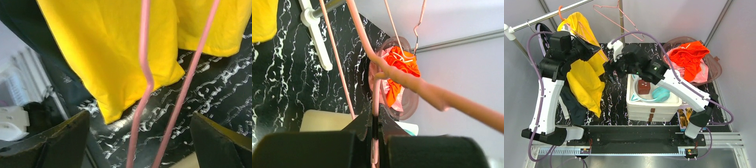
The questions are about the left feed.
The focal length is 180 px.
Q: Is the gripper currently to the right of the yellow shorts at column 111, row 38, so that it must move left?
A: Yes.
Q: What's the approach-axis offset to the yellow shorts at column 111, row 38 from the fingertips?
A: 17.2 centimeters.
